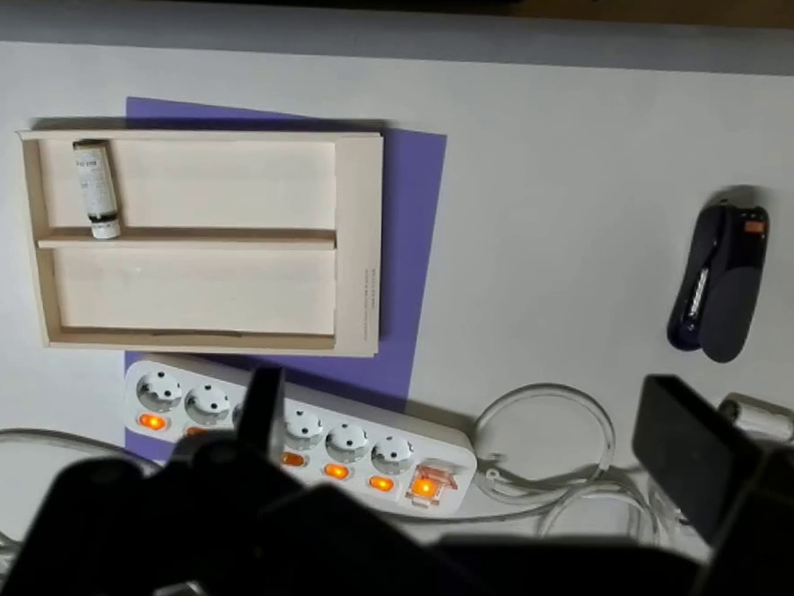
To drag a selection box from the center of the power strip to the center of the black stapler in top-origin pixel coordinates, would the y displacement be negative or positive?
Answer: negative
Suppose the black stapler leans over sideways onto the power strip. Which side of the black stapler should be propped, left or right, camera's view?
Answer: left
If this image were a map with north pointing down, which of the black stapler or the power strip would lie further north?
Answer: the power strip
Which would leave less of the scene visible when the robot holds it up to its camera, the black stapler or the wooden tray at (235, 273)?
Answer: the wooden tray
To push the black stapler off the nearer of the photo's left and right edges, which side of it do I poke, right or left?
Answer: left
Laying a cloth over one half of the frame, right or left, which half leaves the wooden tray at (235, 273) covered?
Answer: left
